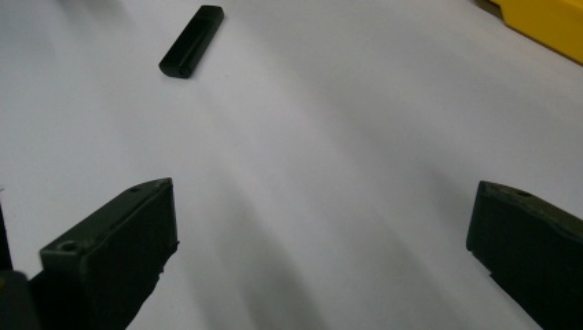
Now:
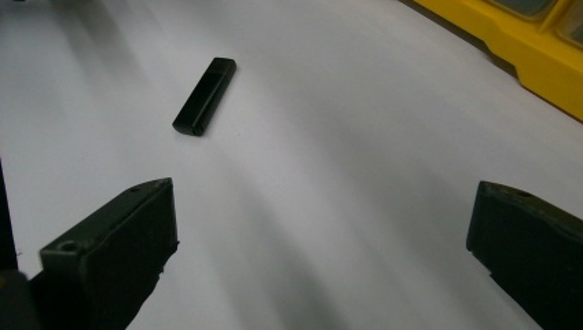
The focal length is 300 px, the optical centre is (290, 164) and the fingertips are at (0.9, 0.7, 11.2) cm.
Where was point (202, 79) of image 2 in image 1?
[190, 23]
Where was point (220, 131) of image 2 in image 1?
[208, 72]
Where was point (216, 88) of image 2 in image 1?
[203, 33]
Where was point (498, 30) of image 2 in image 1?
out of view
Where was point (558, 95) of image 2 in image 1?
[542, 30]
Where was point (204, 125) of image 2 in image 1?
[191, 66]
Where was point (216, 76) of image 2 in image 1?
[204, 22]
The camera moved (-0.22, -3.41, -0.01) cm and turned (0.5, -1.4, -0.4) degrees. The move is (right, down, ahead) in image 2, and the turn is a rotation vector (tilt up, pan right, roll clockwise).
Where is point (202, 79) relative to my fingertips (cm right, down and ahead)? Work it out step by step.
Match in image 1: (190, 23)
Lens distortion: small
With the camera's turn undone = (190, 23) rotated by (-0.5, 1.4, 0.4) degrees = (199, 27)
Disparity in y = 27 - 79 = -52 px
Pixels from centre = 27 - 164 = -137 px
Depth = (focal length * move down - pixels from centre * move ahead) / disparity = (300 * (-3.41) - (-137) * (-0.01)) / (-52) = (-1023 - 1.37) / (-52) = -1024.37 / (-52) = 19.7 cm
Right of the camera = (x - centre x) * depth / focal length = (202 - 290) * 19.7 / 300 = -5.8 cm
Down from the camera = (y - centre y) * depth / focal length = (79 - 164) * 19.7 / 300 = -5.6 cm
From the fingertips = (right, down, depth) - fingertips = (-5.8, -5.6, 19.7) - (0.9, 0.7, 11.2) = (-6.7, -6.3, 8.5) cm
Between the fingers? no
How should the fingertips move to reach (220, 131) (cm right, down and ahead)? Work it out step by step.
Match in image 1: (208, 72)
Lens distortion: small
With the camera's turn undone = (208, 72) rotated by (-0.5, 1.4, 0.4) degrees = (217, 75)
Disparity in y = 75 - 131 = -56 px
Pixels from centre = 75 - 164 = -89 px
Depth = (focal length * move down - pixels from centre * move ahead) / disparity = (300 * (-3.41) - (-89) * (-0.01)) / (-56) = (-1023 - 0.89) / (-56) = -1023.89 / (-56) = 18.3 cm
Right of the camera = (x - centre x) * depth / focal length = (220 - 290) * 18.3 / 300 = -4.3 cm
Down from the camera = (y - centre y) * depth / focal length = (131 - 164) * 18.3 / 300 = -2.0 cm
From the fingertips = (right, down, depth) - fingertips = (-4.3, -2.0, 18.3) - (0.9, 0.7, 11.2) = (-5.2, -2.7, 7.1) cm
Between the fingers? no
